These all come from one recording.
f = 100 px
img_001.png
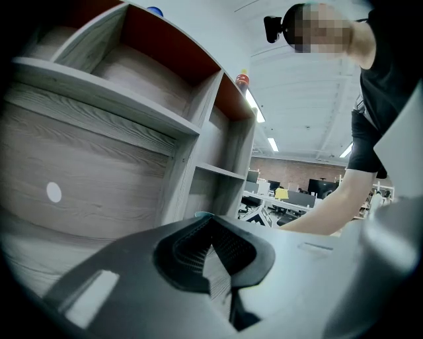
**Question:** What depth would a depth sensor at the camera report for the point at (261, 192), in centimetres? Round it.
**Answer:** 216 cm

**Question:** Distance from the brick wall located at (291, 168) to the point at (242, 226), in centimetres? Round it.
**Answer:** 501 cm

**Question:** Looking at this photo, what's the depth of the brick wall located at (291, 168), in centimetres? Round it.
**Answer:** 366 cm

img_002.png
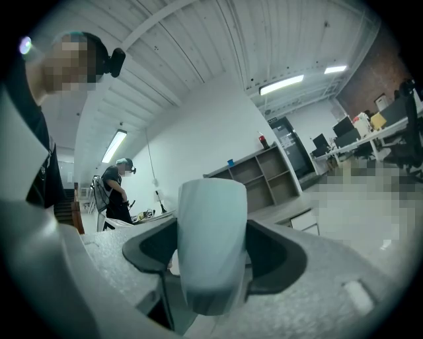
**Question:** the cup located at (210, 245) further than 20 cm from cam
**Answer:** Nope

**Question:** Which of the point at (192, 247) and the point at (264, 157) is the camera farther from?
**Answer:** The point at (264, 157)

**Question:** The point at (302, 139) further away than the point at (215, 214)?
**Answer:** Yep

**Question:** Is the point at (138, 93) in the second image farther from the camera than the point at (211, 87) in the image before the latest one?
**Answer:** Yep

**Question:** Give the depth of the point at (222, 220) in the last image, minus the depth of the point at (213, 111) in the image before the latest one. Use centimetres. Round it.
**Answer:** -32 cm

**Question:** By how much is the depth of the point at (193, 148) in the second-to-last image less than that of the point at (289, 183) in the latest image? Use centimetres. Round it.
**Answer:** 71 cm

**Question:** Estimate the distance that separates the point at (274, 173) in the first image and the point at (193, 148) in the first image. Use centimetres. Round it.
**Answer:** 486 cm

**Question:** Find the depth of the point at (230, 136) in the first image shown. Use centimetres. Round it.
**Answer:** 47 cm

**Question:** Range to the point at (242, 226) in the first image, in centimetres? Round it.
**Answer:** 7 cm

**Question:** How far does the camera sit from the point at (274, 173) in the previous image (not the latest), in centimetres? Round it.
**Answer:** 407 cm

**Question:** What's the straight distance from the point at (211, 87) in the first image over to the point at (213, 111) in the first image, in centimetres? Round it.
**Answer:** 17 cm

